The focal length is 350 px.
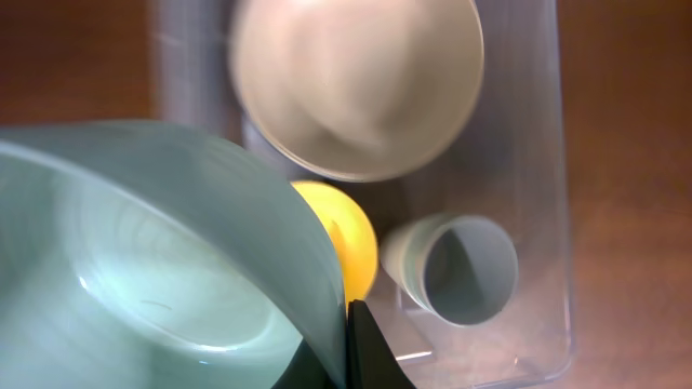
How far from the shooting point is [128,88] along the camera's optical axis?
0.311 m

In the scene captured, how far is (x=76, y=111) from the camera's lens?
30.0 centimetres

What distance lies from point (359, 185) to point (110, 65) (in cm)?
25.1

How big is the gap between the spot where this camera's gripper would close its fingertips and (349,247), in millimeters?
192

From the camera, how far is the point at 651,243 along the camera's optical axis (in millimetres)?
454

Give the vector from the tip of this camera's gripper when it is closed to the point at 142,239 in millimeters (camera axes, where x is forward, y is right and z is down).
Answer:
(22, -68, -19)

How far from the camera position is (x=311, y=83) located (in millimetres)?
329

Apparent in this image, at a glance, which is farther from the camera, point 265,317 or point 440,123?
point 440,123

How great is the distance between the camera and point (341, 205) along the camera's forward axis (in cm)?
28.4

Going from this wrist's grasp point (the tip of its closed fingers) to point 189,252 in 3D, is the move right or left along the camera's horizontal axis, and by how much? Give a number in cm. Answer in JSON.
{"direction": "left", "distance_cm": 5.3}

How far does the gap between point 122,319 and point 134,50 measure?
28.0 centimetres

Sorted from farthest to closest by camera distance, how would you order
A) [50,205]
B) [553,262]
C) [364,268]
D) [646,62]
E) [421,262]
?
[646,62] > [553,262] > [364,268] > [421,262] > [50,205]

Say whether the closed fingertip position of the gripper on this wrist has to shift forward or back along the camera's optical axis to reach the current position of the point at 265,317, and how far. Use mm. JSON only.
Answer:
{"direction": "forward", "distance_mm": 29}

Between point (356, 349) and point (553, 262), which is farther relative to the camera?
point (553, 262)

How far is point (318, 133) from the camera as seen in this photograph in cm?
32.8

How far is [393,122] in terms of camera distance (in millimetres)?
333

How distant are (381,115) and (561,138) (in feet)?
0.801

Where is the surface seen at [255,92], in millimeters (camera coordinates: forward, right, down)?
(292, -77, -86)

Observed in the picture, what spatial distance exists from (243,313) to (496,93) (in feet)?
1.256

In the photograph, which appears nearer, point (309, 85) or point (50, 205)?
point (50, 205)

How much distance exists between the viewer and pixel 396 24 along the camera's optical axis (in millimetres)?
326

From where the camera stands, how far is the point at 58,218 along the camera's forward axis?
11.1cm

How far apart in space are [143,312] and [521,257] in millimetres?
393

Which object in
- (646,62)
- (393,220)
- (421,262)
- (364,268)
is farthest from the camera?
(646,62)

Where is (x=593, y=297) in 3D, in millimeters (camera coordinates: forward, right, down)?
(428, 302, 126)

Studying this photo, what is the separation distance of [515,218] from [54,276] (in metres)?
0.410

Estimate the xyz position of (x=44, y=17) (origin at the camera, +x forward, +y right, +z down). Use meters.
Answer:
(0.297, -0.259, -0.152)
